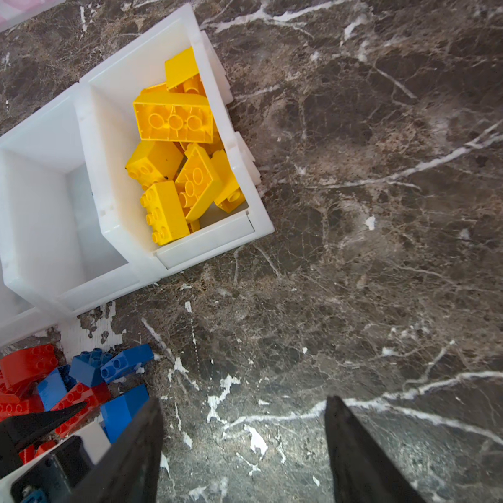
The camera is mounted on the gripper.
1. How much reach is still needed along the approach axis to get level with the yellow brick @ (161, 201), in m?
About 0.172 meters along the axis.
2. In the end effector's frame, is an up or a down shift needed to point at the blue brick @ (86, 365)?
Move down.
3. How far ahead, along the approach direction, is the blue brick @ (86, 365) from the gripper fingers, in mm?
145 millimeters in the pointing direction.
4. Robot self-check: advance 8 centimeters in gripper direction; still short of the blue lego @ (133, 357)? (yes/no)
yes
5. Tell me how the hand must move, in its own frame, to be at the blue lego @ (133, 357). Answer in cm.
It's 10.6 centimeters left, 12.1 centimeters down and 14.1 centimeters forward in the gripper's frame.
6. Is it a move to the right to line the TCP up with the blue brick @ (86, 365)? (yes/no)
no
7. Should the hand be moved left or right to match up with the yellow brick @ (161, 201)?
I'm going with left.
